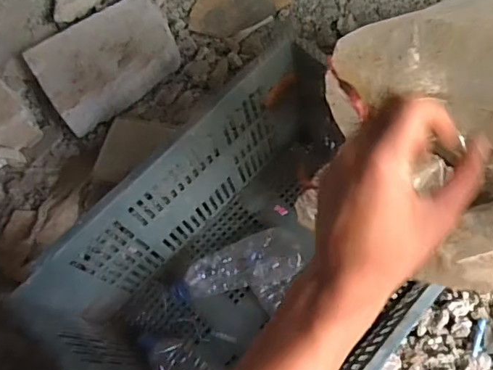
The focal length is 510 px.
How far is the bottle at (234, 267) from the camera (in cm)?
82.2
